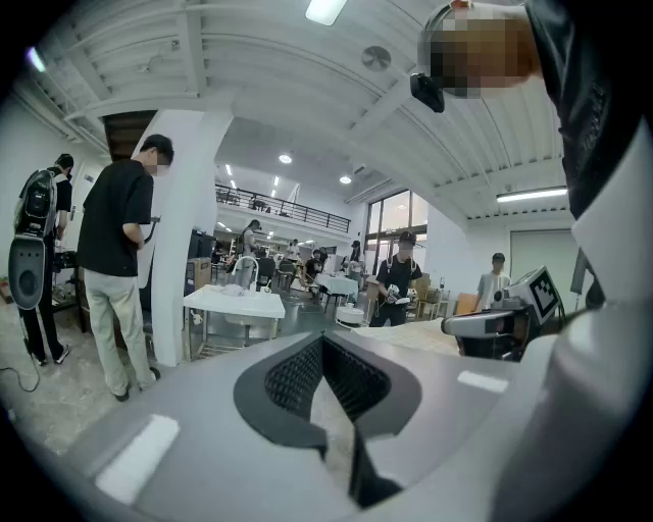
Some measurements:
Estimate how far from the lens the point at (396, 223) is.
=> 598 cm
Would you say the point at (456, 269) is behind the point at (309, 149), depth-wise, from the camera's view? Yes or no?
=> no
Please determine whether the point at (230, 169) is closer to the camera than the point at (430, 306). Yes or no?
=> no
At what distance from the camera does the point at (375, 270) appear?
=> 661 cm
depth from camera for the point at (379, 262)
=> 656 cm
Calculate the distance from the point at (456, 269) to the point at (379, 262).
=> 340 cm
